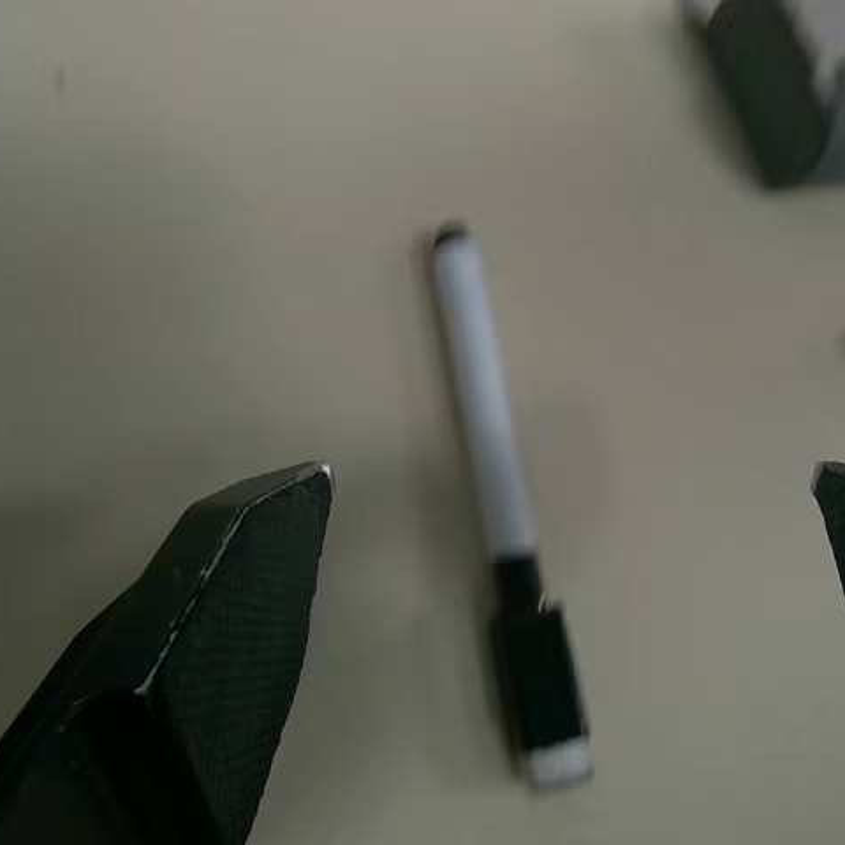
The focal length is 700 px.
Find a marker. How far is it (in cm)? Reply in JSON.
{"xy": [548, 726], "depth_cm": 12.1}
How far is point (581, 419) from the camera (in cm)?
14.7
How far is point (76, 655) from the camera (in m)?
0.06
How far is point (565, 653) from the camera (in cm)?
12.7
